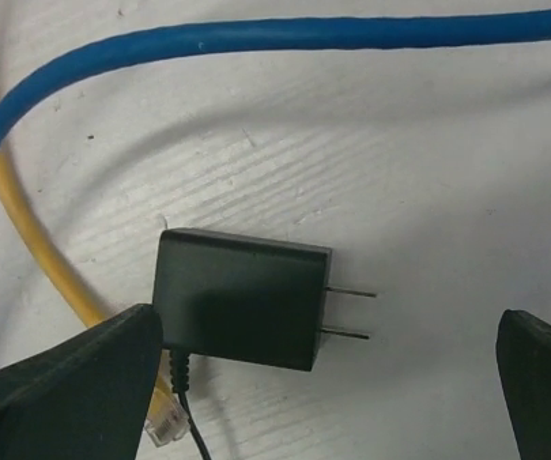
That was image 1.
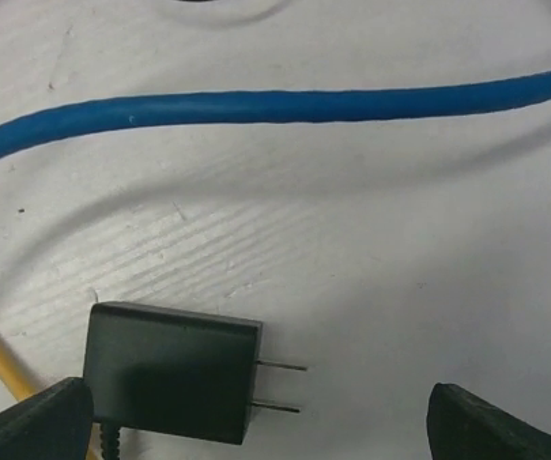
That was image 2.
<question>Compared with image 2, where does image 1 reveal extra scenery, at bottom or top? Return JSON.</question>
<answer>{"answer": "bottom"}</answer>
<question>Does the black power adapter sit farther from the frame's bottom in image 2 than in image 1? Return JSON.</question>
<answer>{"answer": "no"}</answer>
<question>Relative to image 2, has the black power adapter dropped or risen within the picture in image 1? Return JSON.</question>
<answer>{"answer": "risen"}</answer>
